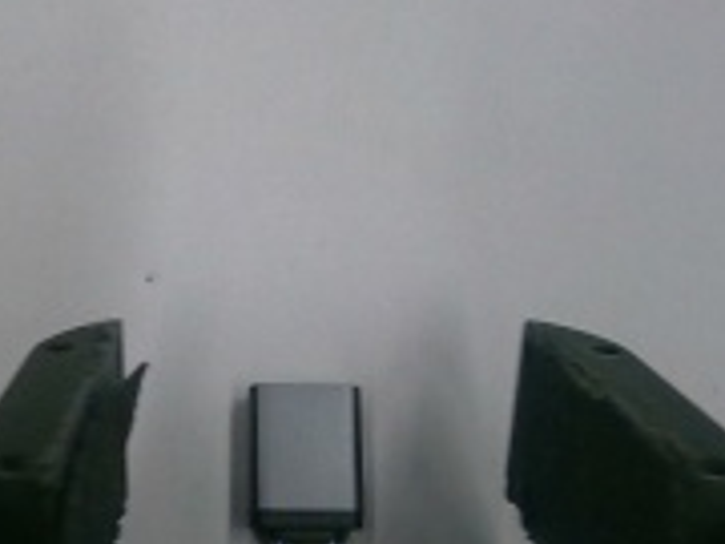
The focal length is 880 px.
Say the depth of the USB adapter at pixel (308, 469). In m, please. Maybe 0.109 m.
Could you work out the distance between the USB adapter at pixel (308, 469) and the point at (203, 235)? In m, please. My estimate is 0.038 m.
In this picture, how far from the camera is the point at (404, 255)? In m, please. Somewhere near 0.129 m.
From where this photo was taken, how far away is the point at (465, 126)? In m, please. 0.138 m.
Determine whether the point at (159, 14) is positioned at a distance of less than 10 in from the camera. Yes
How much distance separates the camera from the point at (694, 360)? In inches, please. Its depth is about 5.2 in.
